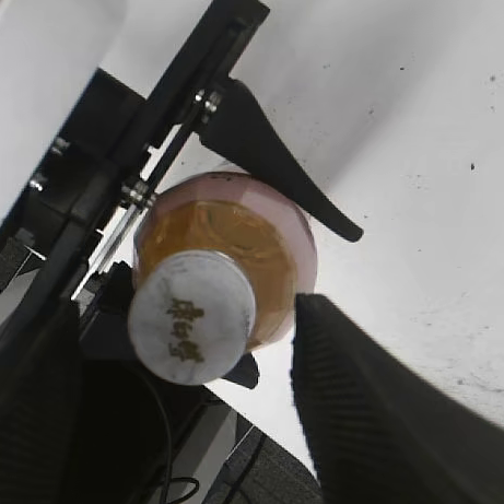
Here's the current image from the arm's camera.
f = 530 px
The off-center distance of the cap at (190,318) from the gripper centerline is 0.1 cm to the right.
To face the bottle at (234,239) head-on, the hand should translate 1.5 cm to the right and 0.1 cm up.
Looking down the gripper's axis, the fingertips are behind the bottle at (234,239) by 4.7 cm.
